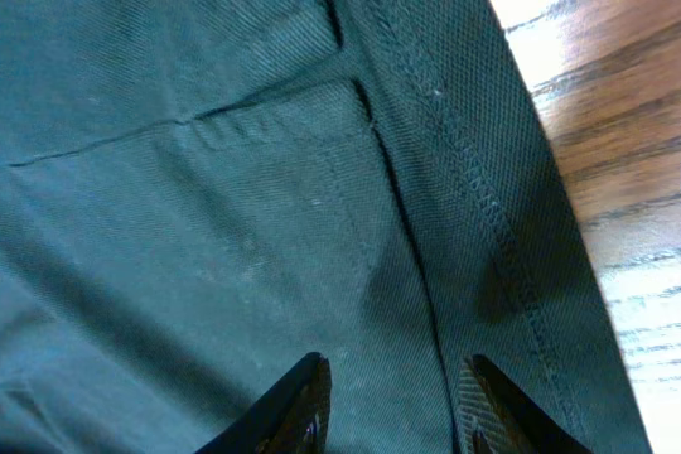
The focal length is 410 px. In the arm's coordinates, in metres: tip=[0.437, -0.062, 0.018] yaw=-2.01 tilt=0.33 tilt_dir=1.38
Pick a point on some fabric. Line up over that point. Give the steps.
Fabric: at (280, 196)
Spot straight below the gripper: (415, 321)
Error right in the picture ~ -0.038 m
Error up in the picture ~ 0.031 m
Picture right, in the arm's axes = (cos(yaw), sin(yaw)) = (cos(-2.01), sin(-2.01)) = (-0.425, -0.905)
Picture up, in the arm's axes = (-sin(yaw), cos(yaw)) = (0.905, -0.425)
Move = error right * picture right + error up * picture up = -0.038 * (-0.425, -0.905) + 0.031 * (0.905, -0.425) = (0.044, 0.021) m
Target = tip + move = (0.437, -0.062) + (0.044, 0.021) = (0.481, -0.041) m
Length of the move = sqrt(0.044**2 + 0.021**2) = 0.049 m
Lined up to begin with (within 0.02 m)? 0.049 >= 0.02, so no
